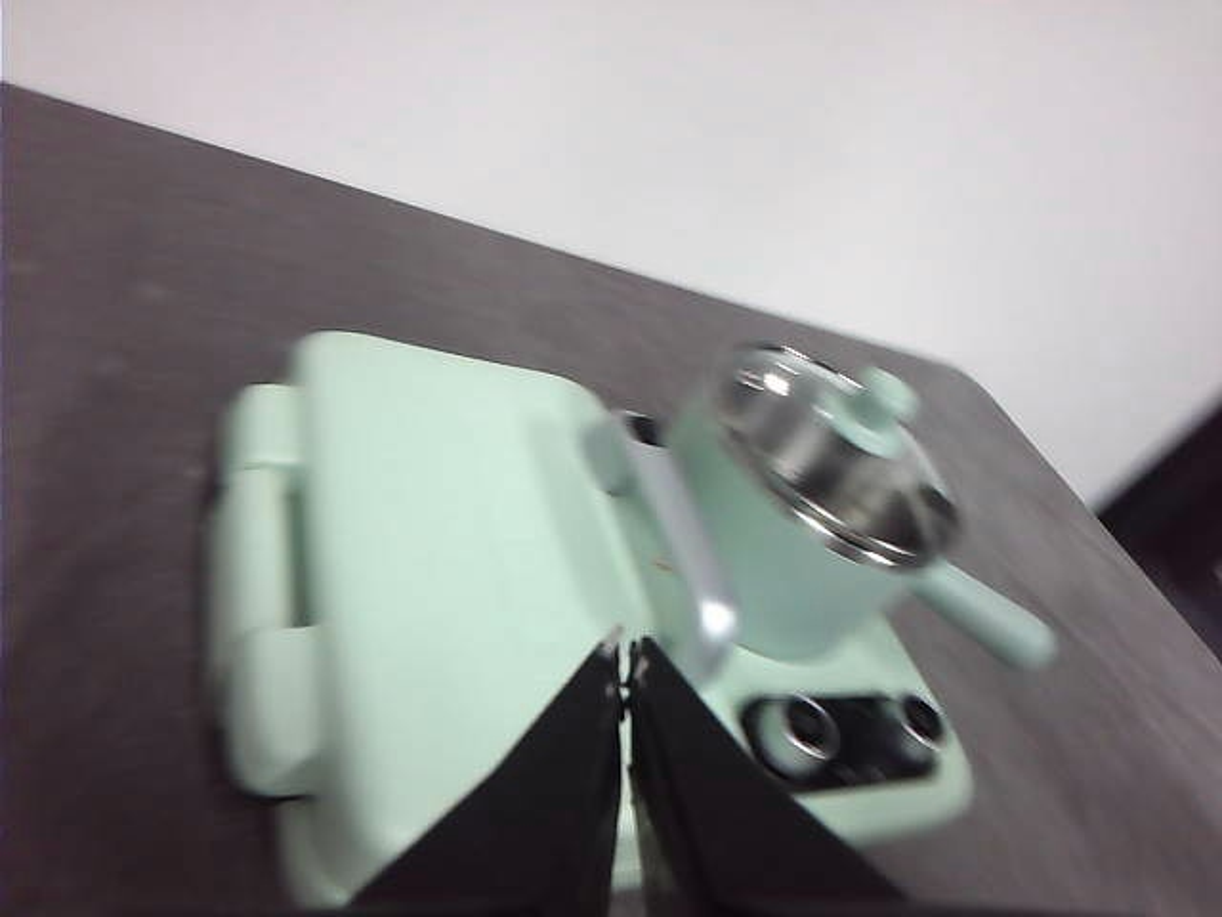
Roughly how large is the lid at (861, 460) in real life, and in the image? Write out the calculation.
True span ≈ 14.5 cm
Edges: (749, 348), (946, 545)
Apparent span = √((946 − 749)² + (545 − 348)²) = 279 px
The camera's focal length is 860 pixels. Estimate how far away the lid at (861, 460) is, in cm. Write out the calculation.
Depth = focal length × true span ÷ apparent span = 860 × 14.5 ÷ 279 = 44.7 cm
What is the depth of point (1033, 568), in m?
0.82
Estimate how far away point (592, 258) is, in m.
0.83
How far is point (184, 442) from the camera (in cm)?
43.3
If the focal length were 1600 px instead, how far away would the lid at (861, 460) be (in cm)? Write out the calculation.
Depth = focal length × true span ÷ apparent span = 1600 × 14.5 ÷ 279 = 83.2 cm
